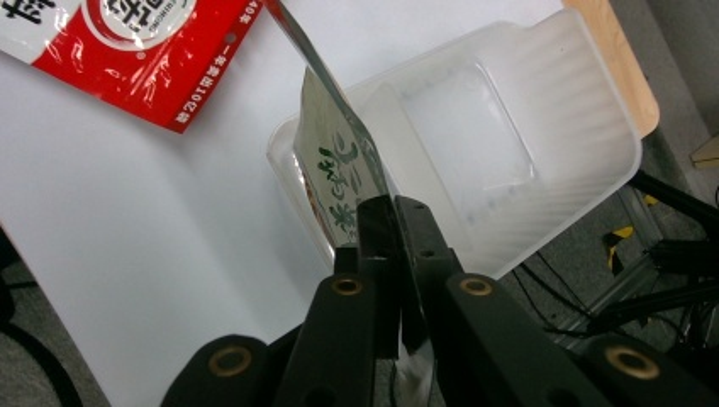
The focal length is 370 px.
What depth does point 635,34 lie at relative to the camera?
124.6 cm

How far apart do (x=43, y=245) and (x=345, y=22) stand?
26.3 cm

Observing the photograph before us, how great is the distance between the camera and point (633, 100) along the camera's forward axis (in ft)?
1.337

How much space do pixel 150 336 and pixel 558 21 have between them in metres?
0.354

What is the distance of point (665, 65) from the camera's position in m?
1.270

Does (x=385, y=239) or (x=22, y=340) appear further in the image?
(x=22, y=340)

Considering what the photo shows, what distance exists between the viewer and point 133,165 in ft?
0.806

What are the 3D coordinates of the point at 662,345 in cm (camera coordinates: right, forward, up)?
(100.0, 120.5, -46.8)

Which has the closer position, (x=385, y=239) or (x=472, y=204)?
(x=385, y=239)

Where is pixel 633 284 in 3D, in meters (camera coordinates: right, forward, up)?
(0.883, 1.175, -0.260)

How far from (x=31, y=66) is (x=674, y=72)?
1718 millimetres

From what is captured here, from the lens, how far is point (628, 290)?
3.833 ft

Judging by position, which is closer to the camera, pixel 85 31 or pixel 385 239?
pixel 385 239

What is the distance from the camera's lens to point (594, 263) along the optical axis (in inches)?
45.58

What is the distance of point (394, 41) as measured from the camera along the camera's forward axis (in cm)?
30.9

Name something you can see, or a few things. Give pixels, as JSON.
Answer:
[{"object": "packet", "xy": [334, 182]}, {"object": "clear plastic tub", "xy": [541, 102]}]

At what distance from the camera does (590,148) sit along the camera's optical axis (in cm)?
29.0

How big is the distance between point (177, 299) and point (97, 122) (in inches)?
5.06
